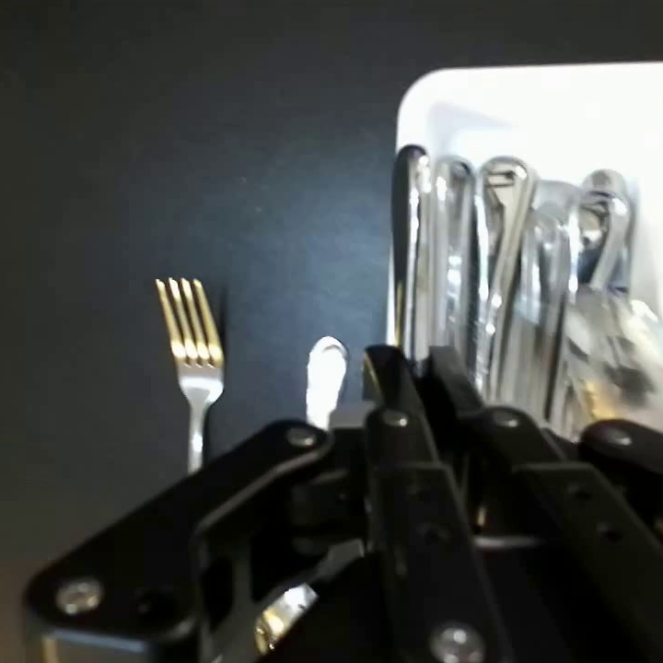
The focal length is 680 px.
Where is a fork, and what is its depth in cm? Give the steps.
Position in the image: (199, 355)
Edges: (177, 375), (223, 367)
Size in pixels = sqrt((223 - 177)**2 + (375 - 367)**2) = 47 px
Actual size ~ 2.4 cm
Depth = focal length * actual size / size in pixels = 680 * 2.4 / 47 = 34.7 cm
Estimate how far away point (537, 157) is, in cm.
28.1
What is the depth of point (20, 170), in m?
0.367
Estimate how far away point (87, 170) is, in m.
0.355
